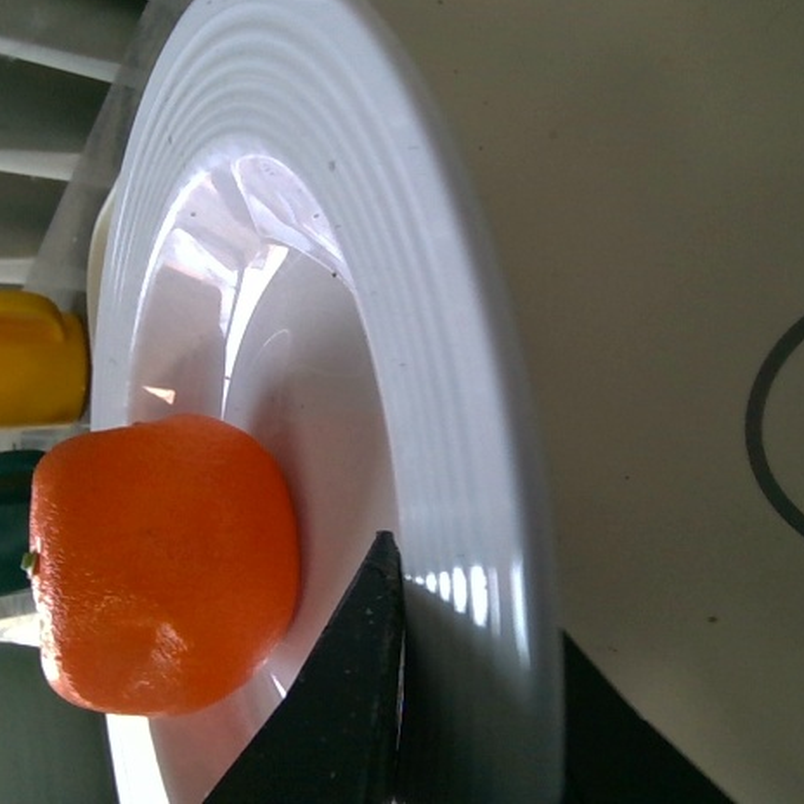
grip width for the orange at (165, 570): 57 mm
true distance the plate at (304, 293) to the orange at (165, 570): 68 mm
